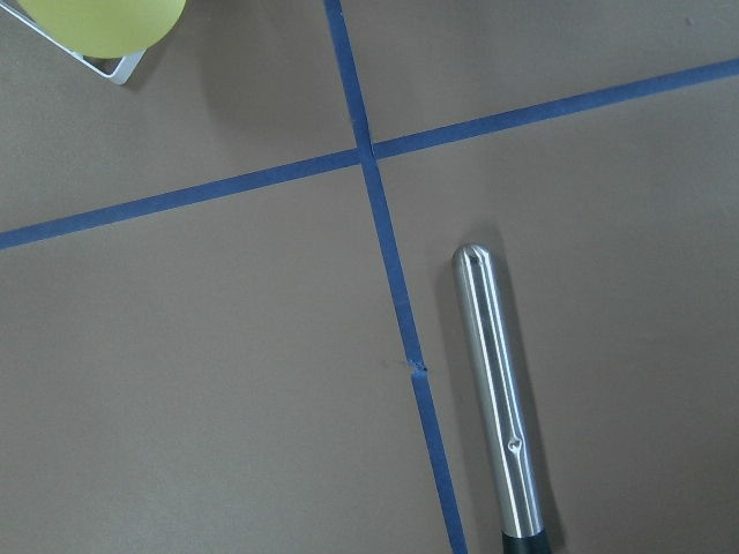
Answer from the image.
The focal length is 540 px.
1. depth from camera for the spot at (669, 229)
0.327 m
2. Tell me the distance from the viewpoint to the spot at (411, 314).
0.332 m
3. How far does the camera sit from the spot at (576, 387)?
0.333 m
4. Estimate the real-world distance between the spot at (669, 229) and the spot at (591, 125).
0.079 m
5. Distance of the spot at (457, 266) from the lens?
0.322 m
